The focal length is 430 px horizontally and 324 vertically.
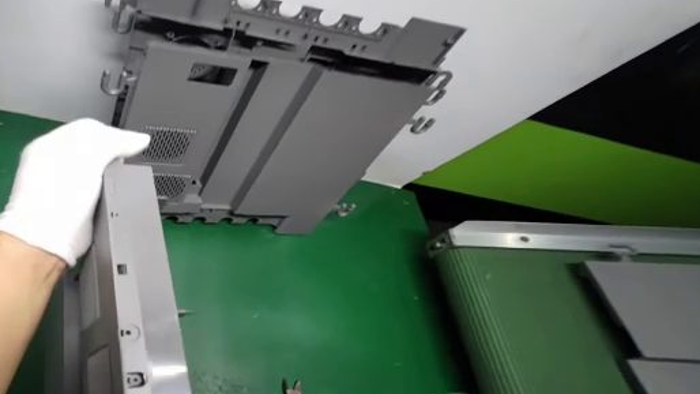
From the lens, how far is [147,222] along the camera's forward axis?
233mm

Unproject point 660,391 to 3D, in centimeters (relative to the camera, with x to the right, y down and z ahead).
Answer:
(36.8, 33.7, 76.3)

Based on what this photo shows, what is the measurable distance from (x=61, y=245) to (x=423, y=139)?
840mm

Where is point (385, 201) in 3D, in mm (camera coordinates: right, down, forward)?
(64, 14, 1019)

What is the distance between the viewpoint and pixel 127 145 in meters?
0.261

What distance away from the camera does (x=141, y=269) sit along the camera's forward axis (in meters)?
0.214

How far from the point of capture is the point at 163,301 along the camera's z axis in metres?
0.212

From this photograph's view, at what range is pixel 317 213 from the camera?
781mm

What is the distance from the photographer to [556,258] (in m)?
0.891

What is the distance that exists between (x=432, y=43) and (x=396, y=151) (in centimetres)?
39.9

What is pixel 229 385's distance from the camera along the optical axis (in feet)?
1.868

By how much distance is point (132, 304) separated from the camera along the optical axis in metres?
0.199

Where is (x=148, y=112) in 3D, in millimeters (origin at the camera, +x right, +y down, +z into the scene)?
(-215, -131, 455)

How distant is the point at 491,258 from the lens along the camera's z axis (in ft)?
2.839
